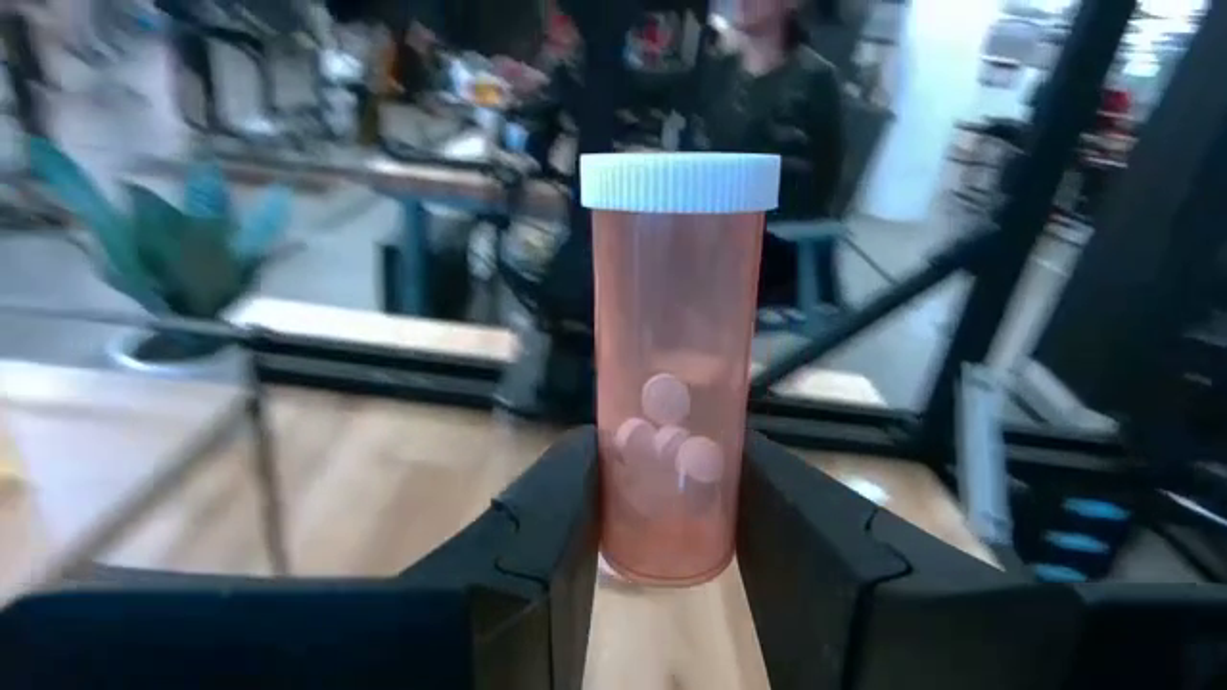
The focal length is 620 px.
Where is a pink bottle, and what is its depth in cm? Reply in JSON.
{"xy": [679, 204], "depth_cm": 7.9}
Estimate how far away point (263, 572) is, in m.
0.40
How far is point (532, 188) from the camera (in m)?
1.54
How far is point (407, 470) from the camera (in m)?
0.51
